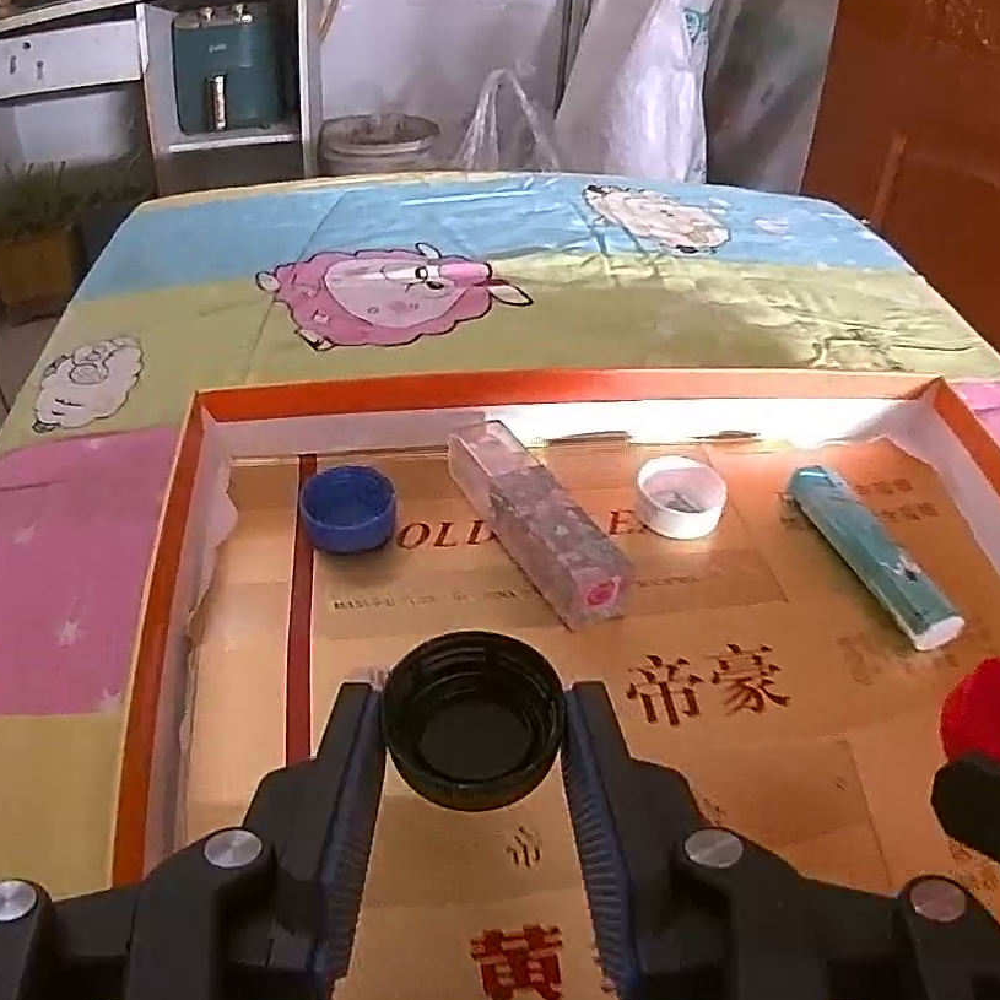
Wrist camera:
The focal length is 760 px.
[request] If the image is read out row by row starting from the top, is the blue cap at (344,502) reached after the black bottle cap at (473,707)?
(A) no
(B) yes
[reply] (A) no
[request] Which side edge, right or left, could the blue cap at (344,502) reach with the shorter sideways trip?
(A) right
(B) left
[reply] (B) left
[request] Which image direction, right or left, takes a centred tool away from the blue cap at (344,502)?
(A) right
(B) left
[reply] (A) right
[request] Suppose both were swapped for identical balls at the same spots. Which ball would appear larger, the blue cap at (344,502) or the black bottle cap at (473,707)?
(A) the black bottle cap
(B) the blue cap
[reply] (A) the black bottle cap
